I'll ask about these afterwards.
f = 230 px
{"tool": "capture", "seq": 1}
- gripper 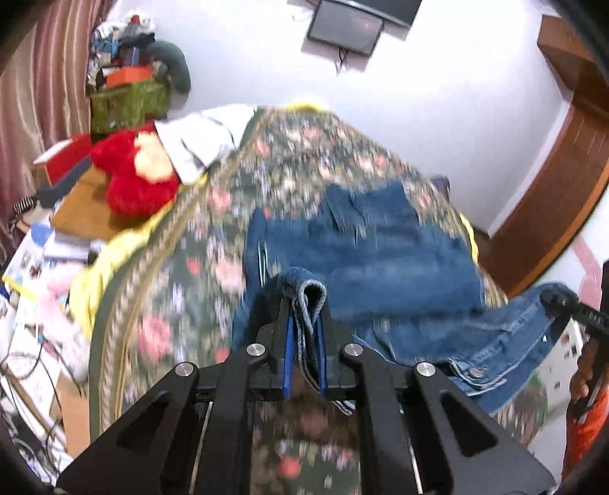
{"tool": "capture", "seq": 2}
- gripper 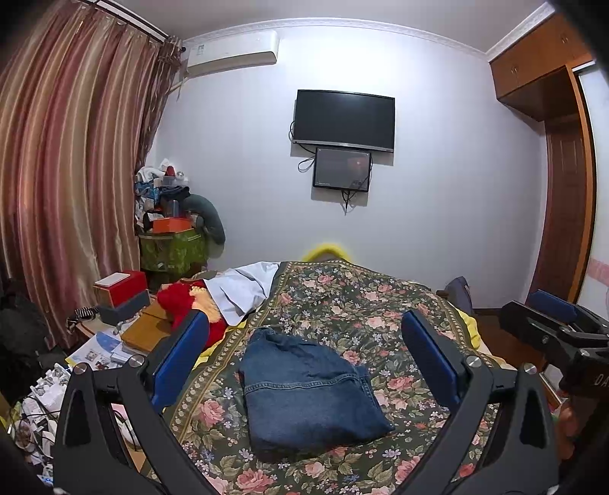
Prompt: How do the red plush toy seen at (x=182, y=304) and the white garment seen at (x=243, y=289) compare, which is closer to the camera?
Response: That would be the red plush toy.

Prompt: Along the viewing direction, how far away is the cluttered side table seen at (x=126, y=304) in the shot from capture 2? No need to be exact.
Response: That's 812 mm.

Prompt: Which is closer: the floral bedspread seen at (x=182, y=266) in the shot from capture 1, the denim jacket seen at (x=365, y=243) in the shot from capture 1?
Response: The closer one is the floral bedspread.

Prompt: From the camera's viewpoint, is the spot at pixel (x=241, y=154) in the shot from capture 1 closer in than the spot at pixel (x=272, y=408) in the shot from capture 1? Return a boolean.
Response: false

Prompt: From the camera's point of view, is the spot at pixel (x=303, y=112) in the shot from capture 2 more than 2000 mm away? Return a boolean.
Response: false

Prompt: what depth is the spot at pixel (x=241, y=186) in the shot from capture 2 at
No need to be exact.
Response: It's roughly 1743 mm from the lens.

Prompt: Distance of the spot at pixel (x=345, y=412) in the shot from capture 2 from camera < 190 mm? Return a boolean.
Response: false

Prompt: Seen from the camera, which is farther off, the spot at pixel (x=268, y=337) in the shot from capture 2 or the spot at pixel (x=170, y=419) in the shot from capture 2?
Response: the spot at pixel (x=268, y=337) in the shot from capture 2

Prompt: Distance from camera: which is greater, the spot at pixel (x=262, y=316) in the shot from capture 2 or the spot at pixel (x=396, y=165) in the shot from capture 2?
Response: Looks like the spot at pixel (x=396, y=165) in the shot from capture 2.

